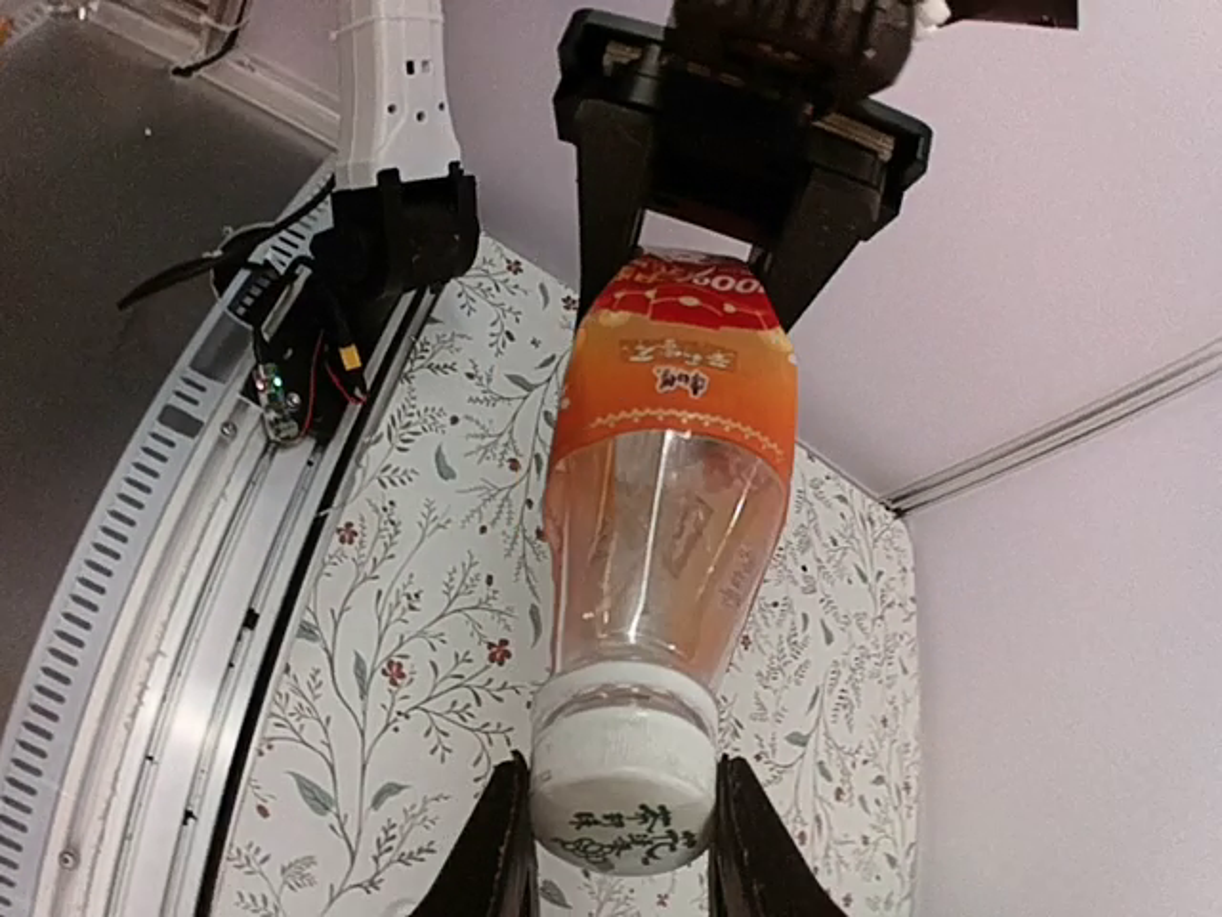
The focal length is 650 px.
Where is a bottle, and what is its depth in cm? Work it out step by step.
Location: (673, 447)
Edge pixels: (550, 547), (760, 579)
Size in the image = sqrt((760 - 550)^2 + (579 - 547)^2) = 212 px
Real size: about 3.9 cm
Depth = focal length * real size / size in the image = 650 * 3.9 / 212 = 12.0 cm
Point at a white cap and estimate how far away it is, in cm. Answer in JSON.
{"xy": [621, 772], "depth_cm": 7.8}
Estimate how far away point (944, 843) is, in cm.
60.8
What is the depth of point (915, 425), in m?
0.775
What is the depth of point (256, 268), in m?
0.411
